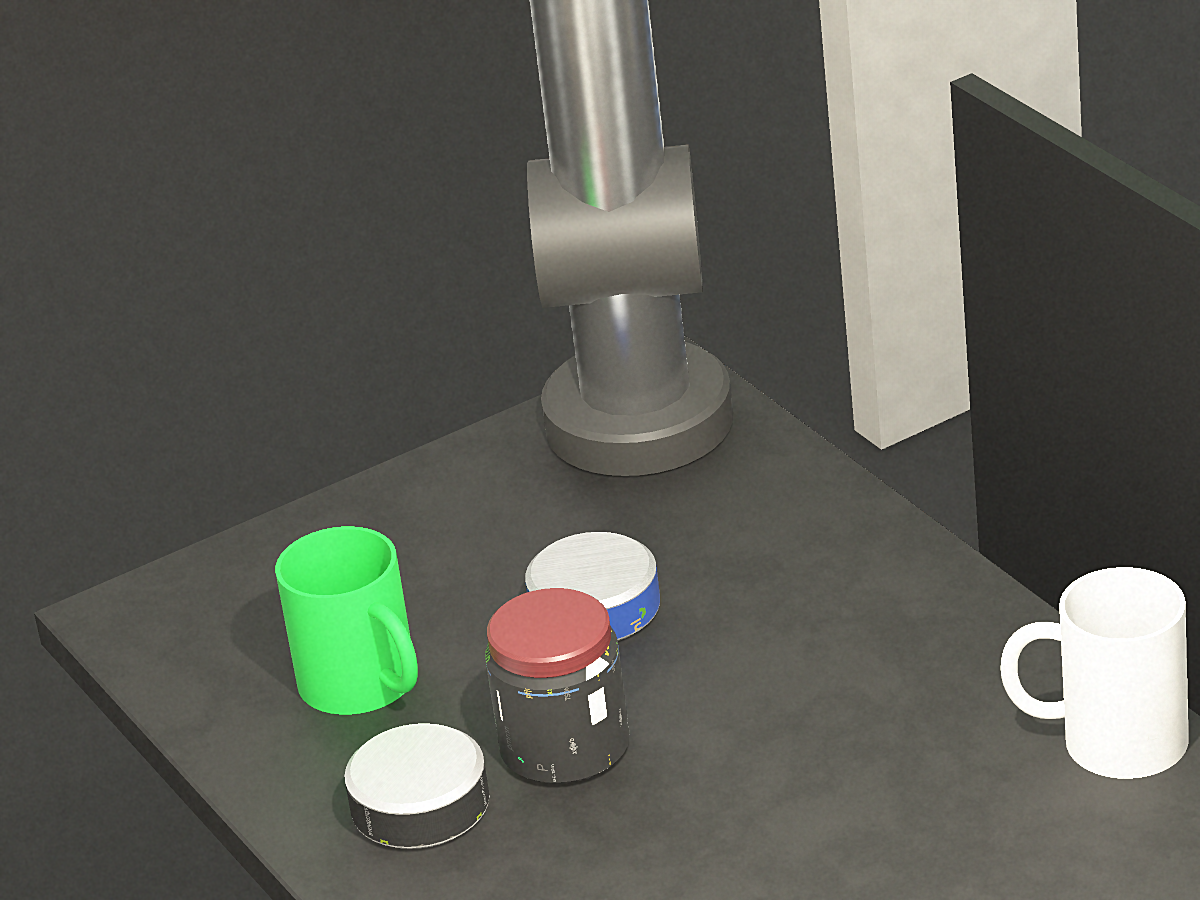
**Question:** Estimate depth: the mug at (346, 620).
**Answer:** ~2.34 metres

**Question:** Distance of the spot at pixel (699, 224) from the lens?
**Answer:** ~4.48 metres

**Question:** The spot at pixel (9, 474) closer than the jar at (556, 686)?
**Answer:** No

